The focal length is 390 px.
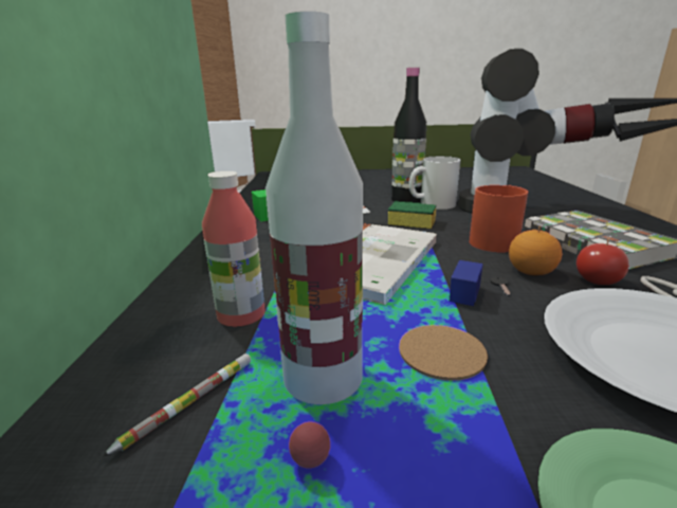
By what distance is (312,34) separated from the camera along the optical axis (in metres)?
0.254

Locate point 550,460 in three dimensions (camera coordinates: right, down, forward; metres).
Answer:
(0.147, 0.143, 0.269)

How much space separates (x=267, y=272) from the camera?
59.9 centimetres

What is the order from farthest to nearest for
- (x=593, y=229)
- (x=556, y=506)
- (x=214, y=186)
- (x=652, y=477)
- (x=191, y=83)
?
(x=191, y=83), (x=593, y=229), (x=214, y=186), (x=652, y=477), (x=556, y=506)

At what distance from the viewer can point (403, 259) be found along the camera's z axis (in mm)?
590

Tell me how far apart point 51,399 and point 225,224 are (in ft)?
0.738

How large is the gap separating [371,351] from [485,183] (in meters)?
0.579

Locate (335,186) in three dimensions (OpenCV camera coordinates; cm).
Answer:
(-0.2, -4.7, 27.5)

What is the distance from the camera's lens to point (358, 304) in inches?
12.82

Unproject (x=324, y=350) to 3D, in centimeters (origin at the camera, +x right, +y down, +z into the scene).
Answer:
(-1.2, 8.0, 32.1)

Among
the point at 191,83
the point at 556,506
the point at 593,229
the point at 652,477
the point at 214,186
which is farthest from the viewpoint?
the point at 191,83

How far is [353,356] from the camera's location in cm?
33.9

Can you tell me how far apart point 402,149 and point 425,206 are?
185 millimetres

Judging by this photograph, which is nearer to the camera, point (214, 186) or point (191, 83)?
point (214, 186)

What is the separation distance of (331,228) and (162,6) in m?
1.042

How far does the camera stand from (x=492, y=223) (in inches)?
25.24

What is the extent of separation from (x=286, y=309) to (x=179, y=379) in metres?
0.148

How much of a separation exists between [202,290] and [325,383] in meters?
0.286

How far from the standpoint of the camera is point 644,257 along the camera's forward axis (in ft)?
1.936

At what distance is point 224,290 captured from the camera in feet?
1.458

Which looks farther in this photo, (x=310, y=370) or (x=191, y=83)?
(x=191, y=83)

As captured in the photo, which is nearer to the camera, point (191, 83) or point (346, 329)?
point (346, 329)

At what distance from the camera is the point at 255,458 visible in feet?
0.960
